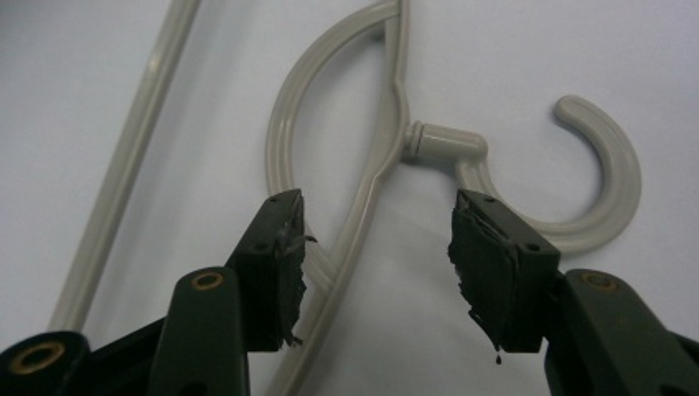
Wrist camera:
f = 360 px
how far away is the hook at pixel (605, 185) from the camera in this shot
A: 12.7 centimeters B: 18.3 centimeters
Answer: A
If I'm looking through this camera, how far away is the spot at pixel (404, 164)?
A: 14.2 centimeters B: 20.6 centimeters
Answer: A
Find the depth of the spot at pixel (338, 32).
A: 14.9 centimeters B: 9.8 centimeters
Answer: A
Can you tell me whether the spot at pixel (521, 264) or the spot at pixel (175, 68) is closer to the camera?
A: the spot at pixel (521, 264) B: the spot at pixel (175, 68)
Answer: A
Could you estimate how far the spot at pixel (417, 197) is from the camera?
A: 2.0 centimeters B: 3.9 centimeters C: 7.3 centimeters D: 13.8 centimeters
Answer: D
What's the distance from my viewpoint to the spot at pixel (612, 180)?
A: 12.7 centimeters B: 24.1 centimeters
Answer: A
